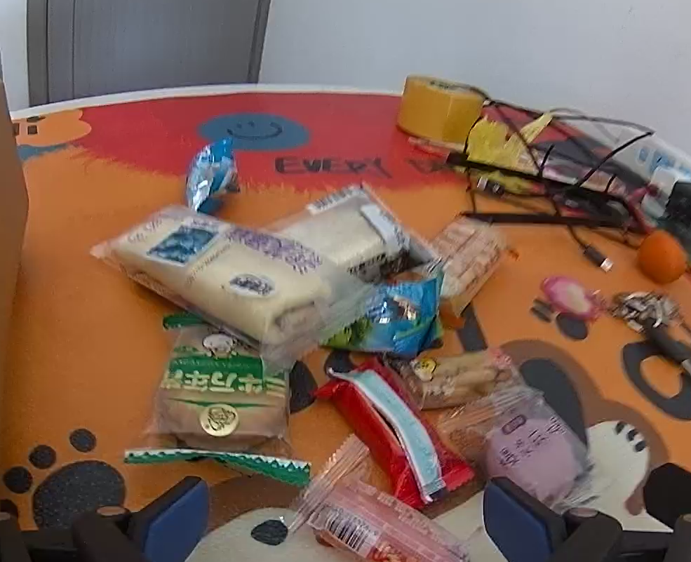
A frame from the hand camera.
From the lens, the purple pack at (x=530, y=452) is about 184 millimeters away.
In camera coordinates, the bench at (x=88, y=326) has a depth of 223 millimeters.
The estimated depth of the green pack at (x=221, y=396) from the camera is 179 millimeters.
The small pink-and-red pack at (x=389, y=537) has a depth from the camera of 149 millimeters.
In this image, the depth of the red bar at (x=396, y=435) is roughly 186 millimeters.
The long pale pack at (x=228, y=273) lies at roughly 205 millimeters from the camera.
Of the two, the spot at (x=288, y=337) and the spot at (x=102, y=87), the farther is the spot at (x=102, y=87).
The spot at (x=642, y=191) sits 474 millimeters from the camera.
